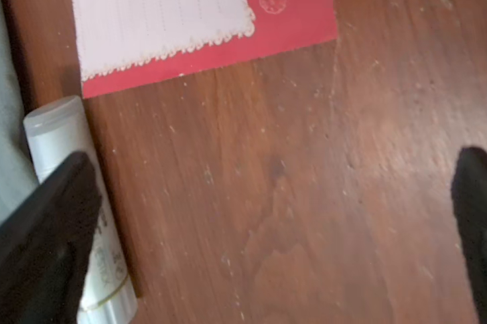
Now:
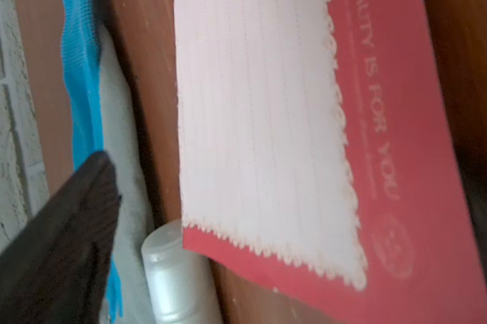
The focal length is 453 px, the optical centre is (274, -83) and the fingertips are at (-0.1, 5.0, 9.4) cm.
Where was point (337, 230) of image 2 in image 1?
[231, 6]
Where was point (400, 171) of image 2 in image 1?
out of view
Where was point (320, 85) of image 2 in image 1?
out of view
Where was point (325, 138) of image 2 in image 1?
out of view
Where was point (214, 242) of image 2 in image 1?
[118, 76]
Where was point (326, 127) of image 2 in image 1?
out of view
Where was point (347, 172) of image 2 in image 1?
out of view
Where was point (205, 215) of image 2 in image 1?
[106, 61]
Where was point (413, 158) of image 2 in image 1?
out of view
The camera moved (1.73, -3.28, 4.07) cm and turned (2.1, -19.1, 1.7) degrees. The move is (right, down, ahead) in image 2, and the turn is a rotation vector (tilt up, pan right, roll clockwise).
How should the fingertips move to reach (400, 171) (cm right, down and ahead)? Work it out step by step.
In image 1: out of view, so can't triangulate
Depth ~ 9.4 cm
Right of the camera ~ 2.7 cm
Down from the camera ~ 5.0 cm
Offset = (right, down, depth) - fingertips = (2.7, 5.0, 9.4) - (-0.1, 5.0, 9.4) = (2.8, 0.0, 0.0) cm
Between the fingers? maybe
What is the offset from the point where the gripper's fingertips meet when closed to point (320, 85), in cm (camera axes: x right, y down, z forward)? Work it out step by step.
In image 1: out of view, so can't triangulate
Depth ~ 11.7 cm
Right of the camera ~ 1.2 cm
Down from the camera ~ 4.1 cm
Offset = (right, down, depth) - fingertips = (1.2, 4.1, 11.7) - (-0.1, 5.0, 9.4) = (1.3, -0.9, 2.3) cm
Between the fingers? no
